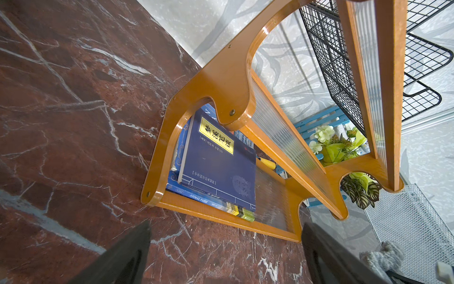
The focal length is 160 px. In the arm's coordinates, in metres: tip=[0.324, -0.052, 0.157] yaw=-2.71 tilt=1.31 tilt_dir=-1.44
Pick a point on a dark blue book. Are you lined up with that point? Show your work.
Dark blue book: at (218, 164)
Spot straight below the gripper: (120, 255)
Offset right in the image ~ 0.090 m
Offset up in the image ~ 0.128 m
Image right, in the arm's axes = (cos(yaw), sin(yaw)) = (cos(-2.71), sin(-2.71)) = (-0.908, -0.418)
Image up, in the arm's axes = (-sin(yaw), cos(yaw)) = (0.418, -0.908)
Move = offset right * image right + offset up * image up = 0.090 * (-0.908, -0.418) + 0.128 * (0.418, -0.908) = (-0.028, -0.154) m
Goal = tip + move = (0.324, -0.052) + (-0.028, -0.154) = (0.296, -0.206) m
Distance to move = sqrt((-0.028)**2 + (-0.154)**2) = 0.157 m
Lined up (within 0.02 m)? 0.157 >= 0.02, so no
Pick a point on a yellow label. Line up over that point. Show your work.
Yellow label: at (207, 128)
Spot straight below the gripper: (120, 255)
Offset right in the image ~ 0.052 m
Offset up in the image ~ 0.177 m
Image right, in the arm's axes = (cos(yaw), sin(yaw)) = (cos(-2.71), sin(-2.71)) = (-0.908, -0.418)
Image up, in the arm's axes = (-sin(yaw), cos(yaw)) = (0.418, -0.908)
Move = offset right * image right + offset up * image up = 0.052 * (-0.908, -0.418) + 0.177 * (0.418, -0.908) = (0.027, -0.182) m
Goal = tip + move = (0.324, -0.052) + (0.027, -0.182) = (0.351, -0.234) m
Distance to move = sqrt(0.027**2 + (-0.182)**2) = 0.184 m
Lined up before the move (within 0.02 m)? 0.184 >= 0.02, so no
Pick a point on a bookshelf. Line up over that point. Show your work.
Bookshelf: at (226, 84)
Spot straight below the gripper: (120, 255)
Offset right in the image ~ -0.007 m (as if seen from straight overhead; perspective puts the point's pixel right of the landing spot)
Offset up in the image ~ 0.135 m
Image right, in the arm's axes = (cos(yaw), sin(yaw)) = (cos(-2.71), sin(-2.71)) = (-0.908, -0.418)
Image up, in the arm's axes = (-sin(yaw), cos(yaw)) = (0.418, -0.908)
Move = offset right * image right + offset up * image up = -0.007 * (-0.908, -0.418) + 0.135 * (0.418, -0.908) = (0.063, -0.120) m
Goal = tip + move = (0.324, -0.052) + (0.063, -0.120) = (0.387, -0.172) m
Distance to move = sqrt(0.063**2 + (-0.120)**2) = 0.136 m
Lined up before the move (within 0.02 m)? 0.136 >= 0.02, so no
